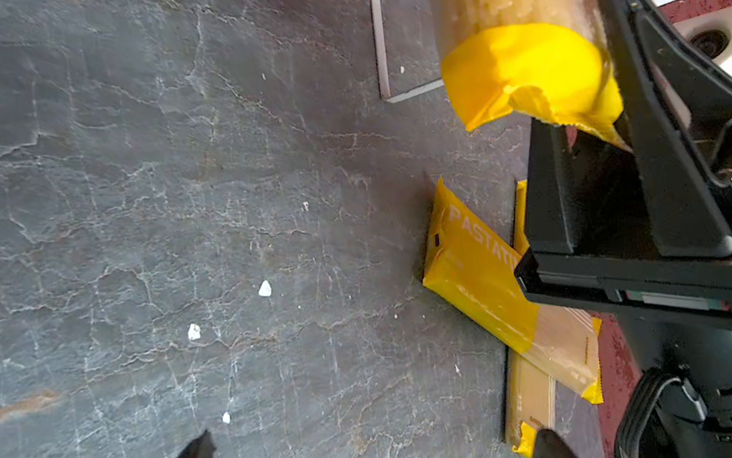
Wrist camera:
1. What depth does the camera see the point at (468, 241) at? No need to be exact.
43 centimetres
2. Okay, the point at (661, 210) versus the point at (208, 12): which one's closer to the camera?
The point at (661, 210)
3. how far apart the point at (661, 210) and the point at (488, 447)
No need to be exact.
37 centimetres
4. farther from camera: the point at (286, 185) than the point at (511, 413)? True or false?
False
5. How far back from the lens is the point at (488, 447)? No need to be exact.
47 centimetres
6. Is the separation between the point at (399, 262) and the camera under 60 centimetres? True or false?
True
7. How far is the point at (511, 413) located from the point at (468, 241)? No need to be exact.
17 centimetres
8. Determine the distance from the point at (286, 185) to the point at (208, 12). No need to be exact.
10 centimetres
